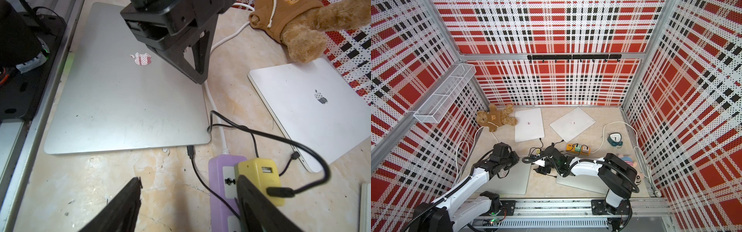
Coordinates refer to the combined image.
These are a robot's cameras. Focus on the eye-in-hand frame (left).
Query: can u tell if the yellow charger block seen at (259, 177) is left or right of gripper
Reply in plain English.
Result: Right, that's it.
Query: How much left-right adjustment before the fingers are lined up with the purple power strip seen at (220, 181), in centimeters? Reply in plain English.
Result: That's 4.3cm right.
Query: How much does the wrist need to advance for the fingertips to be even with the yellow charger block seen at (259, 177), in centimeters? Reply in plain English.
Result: Around 2.8cm to go.
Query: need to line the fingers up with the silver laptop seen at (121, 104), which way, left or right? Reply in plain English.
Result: That's left.
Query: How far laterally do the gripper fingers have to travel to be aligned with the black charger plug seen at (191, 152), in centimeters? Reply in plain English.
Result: Should be 0.6cm right.
